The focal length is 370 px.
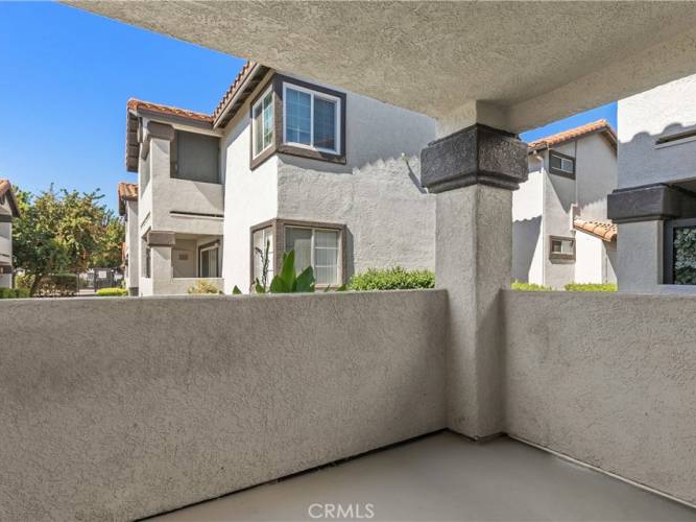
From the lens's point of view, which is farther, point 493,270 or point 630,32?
point 493,270

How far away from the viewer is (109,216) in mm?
29475

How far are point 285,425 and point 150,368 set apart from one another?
98cm

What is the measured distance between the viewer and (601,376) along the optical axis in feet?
8.55

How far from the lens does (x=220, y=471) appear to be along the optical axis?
243 cm

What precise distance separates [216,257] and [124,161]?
263 inches

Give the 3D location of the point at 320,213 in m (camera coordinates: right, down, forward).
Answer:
(-0.61, -1.10, 8.64)

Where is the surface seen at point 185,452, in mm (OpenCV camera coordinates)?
(-998, 1179, 2327)

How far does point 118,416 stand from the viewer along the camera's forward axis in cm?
216

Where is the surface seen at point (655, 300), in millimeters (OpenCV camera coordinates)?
(2032, 257, 2383)

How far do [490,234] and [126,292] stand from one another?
17.8m

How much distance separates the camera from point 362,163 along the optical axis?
9.32m

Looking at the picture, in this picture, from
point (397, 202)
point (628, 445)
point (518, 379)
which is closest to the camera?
point (628, 445)

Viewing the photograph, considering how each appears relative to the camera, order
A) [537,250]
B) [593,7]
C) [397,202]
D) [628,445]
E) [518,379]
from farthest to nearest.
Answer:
[537,250] → [397,202] → [518,379] → [628,445] → [593,7]

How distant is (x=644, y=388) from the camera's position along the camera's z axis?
2390mm

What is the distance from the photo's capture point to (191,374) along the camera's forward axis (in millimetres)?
2341

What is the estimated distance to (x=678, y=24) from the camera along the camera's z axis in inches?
89.1

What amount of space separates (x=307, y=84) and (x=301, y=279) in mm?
6379

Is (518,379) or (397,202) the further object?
(397,202)

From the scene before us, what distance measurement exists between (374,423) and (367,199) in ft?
22.8

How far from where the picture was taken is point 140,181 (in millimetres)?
13589

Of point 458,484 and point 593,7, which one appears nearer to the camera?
point 593,7

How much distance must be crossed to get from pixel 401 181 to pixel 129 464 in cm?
881
